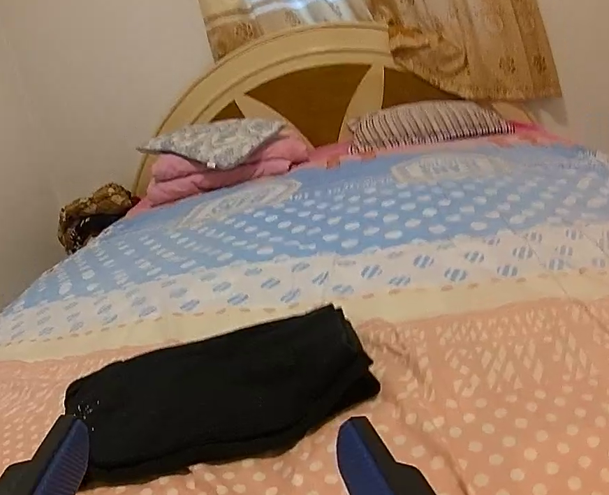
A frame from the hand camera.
What's the camera's distance to the pants seen at [220, 393]?
The pants seen at [220, 393] has a depth from the camera of 35.2 centimetres.
How far away does the surface at [107, 22] sit from the point where this was shot?
The distance between the lens and the surface at [107, 22] is 173.4 centimetres.
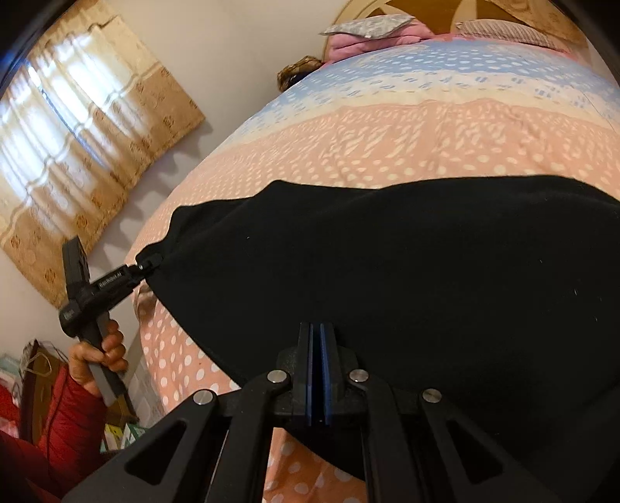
What's the camera's distance to the surface at [455, 102]?
The surface at [455, 102] has a depth from the camera of 21.5 centimetres.
How far away does the surface at [366, 295] sit from the point where this was shot?
The distance between the lens and the surface at [366, 295] is 13.2 centimetres.
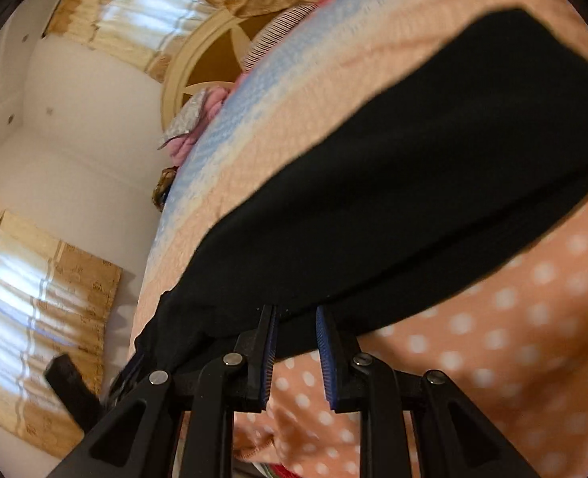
What's the camera's distance to the surface at [271, 117]?
The surface at [271, 117] has a depth from the camera of 43.9 centimetres.
How far away does the surface at [388, 305] sit from the point where this was shot?
The distance between the lens and the surface at [388, 305] is 11.8 centimetres.
